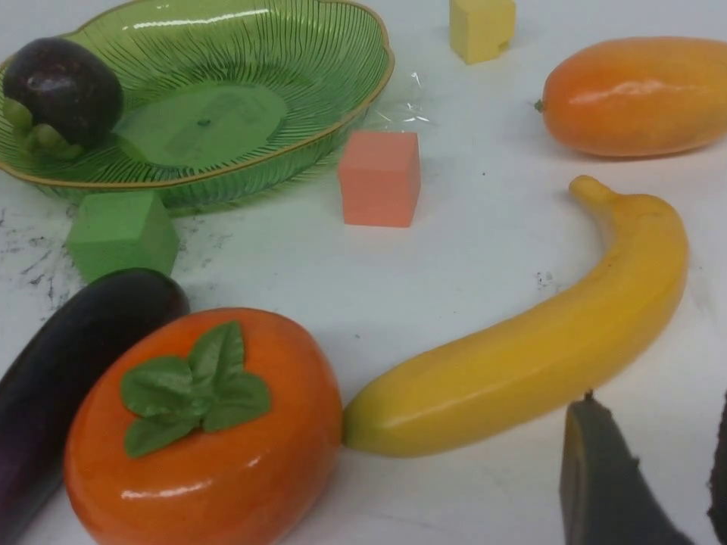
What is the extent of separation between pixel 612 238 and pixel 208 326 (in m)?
0.176

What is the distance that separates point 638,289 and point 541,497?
8.8cm

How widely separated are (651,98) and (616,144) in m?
0.028

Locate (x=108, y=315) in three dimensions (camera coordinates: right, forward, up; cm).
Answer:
(-10.1, 27.8, -1.7)

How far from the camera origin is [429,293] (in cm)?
32.0

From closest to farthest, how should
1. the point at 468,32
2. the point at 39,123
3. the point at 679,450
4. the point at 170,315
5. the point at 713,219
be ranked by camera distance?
the point at 679,450
the point at 170,315
the point at 713,219
the point at 39,123
the point at 468,32

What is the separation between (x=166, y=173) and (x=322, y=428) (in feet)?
0.809

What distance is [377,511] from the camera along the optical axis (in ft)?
0.789

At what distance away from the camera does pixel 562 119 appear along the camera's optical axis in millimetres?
360

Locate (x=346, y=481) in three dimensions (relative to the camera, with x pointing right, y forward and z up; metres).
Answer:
(-0.006, 0.251, -0.077)

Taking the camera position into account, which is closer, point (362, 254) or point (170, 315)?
point (170, 315)

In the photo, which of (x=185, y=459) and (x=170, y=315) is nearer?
(x=185, y=459)

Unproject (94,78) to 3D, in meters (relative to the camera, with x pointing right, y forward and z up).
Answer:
(-0.155, 0.407, 0.112)

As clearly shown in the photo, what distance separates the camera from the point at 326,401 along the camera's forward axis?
0.222 metres

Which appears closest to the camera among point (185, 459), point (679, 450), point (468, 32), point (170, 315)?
point (185, 459)

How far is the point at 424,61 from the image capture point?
0.499 m

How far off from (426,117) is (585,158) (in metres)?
0.106

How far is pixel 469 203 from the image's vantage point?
0.369 metres

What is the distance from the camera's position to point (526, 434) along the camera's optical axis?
0.843 ft

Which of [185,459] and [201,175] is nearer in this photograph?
[185,459]

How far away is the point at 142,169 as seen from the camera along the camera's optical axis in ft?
1.379

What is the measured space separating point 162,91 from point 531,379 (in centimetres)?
36.1

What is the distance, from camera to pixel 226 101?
0.477 meters
